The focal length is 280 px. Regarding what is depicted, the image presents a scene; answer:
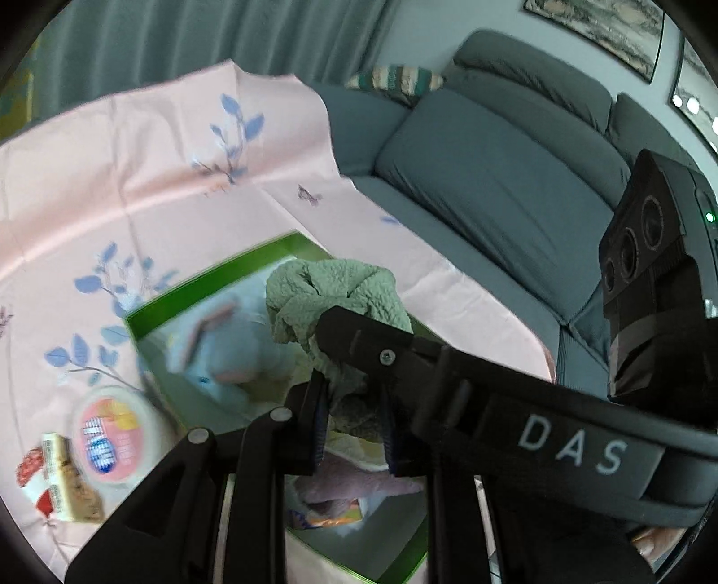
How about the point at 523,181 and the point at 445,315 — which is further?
the point at 523,181

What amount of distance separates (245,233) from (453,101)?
26.57 inches

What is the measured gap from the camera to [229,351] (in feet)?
0.536

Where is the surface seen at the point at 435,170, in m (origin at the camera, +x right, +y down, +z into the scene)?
(0.188, -0.308, 0.616)

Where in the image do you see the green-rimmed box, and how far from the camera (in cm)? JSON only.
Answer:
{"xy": [210, 274], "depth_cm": 21.8}

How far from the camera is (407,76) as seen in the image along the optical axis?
0.711m

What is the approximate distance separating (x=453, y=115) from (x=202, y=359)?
77.9cm

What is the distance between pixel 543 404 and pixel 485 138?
73.8 cm

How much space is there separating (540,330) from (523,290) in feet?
0.369

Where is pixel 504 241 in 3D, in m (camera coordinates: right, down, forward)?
(0.328, -0.120, 0.552)

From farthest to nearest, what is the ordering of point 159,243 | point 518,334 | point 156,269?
point 518,334 > point 159,243 > point 156,269

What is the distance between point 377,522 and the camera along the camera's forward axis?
0.171m

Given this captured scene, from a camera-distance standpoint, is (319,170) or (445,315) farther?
(319,170)

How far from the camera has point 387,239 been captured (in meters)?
0.491

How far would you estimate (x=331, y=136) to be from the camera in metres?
0.589

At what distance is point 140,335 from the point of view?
0.578ft

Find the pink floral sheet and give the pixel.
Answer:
(134,180)

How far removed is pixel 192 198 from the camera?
0.388 meters

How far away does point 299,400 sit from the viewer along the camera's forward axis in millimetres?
87
